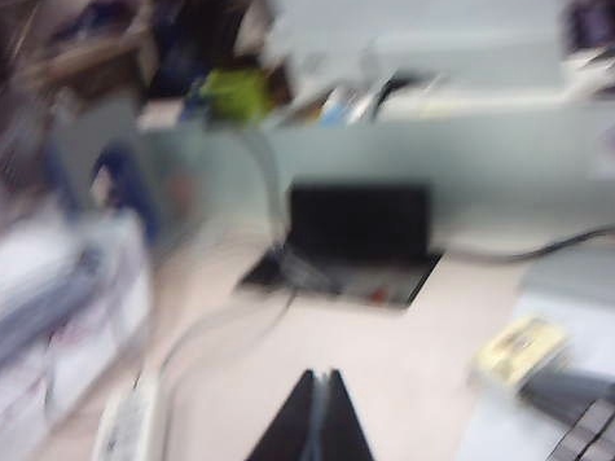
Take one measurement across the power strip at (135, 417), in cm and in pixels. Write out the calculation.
Real span: about 6.1 cm
Edge pixels: (101, 417), (165, 417)
Span in the image = 165 - 101 = 64 px
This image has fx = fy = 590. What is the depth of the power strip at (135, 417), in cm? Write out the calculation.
Distance from the camera = focal length * real span / span in the image = 590 * 6.1 / 64 = 56.2 cm
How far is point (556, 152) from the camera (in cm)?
64.4
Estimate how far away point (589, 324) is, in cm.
56.0
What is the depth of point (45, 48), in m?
3.694
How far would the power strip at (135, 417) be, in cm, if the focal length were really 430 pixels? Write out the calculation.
Distance from the camera = focal length * real span / span in the image = 430 * 6.1 / 64 = 41.0 cm
